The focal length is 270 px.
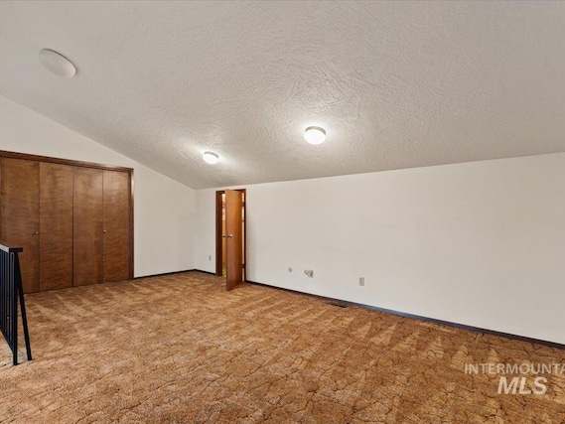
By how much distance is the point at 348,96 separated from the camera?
2.45 metres

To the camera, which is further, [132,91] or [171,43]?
[132,91]

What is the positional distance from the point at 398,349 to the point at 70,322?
3.61m

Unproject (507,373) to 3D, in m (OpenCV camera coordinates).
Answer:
(1.80, 1.30, 2.29)

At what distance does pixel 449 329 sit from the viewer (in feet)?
10.3

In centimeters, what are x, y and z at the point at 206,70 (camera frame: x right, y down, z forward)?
(-71, -130, 249)

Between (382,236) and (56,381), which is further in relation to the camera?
(382,236)

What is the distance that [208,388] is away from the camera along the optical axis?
1945 mm

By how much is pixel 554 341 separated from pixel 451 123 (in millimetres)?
2344

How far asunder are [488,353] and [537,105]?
2.17 meters

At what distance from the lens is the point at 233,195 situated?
4.87 meters

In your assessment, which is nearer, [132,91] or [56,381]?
[56,381]

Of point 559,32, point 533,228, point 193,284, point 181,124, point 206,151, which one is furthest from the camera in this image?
point 193,284

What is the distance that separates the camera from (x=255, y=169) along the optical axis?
442cm

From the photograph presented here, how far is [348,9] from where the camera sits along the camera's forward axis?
1710 mm

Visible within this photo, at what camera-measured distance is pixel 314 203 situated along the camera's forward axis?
14.4ft

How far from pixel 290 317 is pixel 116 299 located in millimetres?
2670

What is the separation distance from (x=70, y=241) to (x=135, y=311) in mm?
2158

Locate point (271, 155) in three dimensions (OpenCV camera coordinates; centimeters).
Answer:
(-16, -80, 383)

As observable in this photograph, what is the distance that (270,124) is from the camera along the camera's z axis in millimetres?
3086

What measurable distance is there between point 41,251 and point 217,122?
3689mm

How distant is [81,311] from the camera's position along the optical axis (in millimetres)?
3452

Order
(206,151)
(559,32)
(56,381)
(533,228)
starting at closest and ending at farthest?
(559,32), (56,381), (533,228), (206,151)
